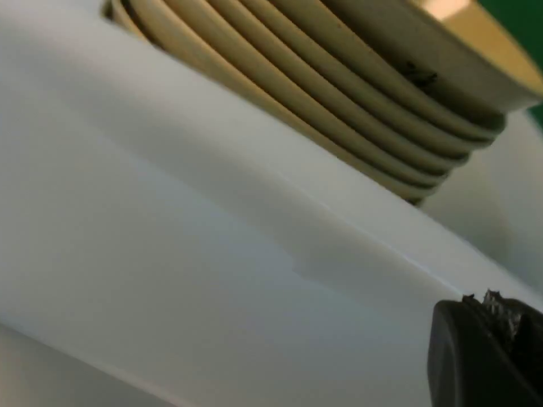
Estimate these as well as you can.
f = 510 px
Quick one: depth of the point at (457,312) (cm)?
About 11 centimeters.

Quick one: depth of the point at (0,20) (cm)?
About 11 centimeters.

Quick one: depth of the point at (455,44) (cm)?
About 18 centimeters.

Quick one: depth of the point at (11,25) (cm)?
About 11 centimeters.

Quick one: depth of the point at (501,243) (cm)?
About 40 centimeters.

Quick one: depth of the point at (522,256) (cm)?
About 37 centimeters.

